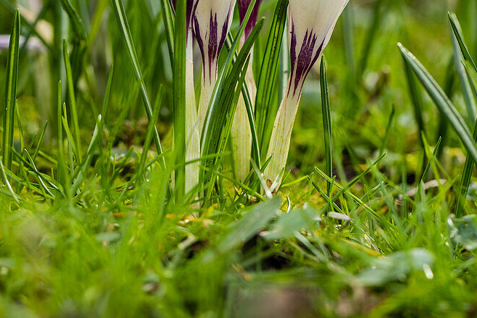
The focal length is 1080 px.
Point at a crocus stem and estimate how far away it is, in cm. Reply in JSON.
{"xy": [191, 124], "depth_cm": 34.8}
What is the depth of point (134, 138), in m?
0.423
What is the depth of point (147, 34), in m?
0.437
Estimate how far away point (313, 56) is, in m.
0.351
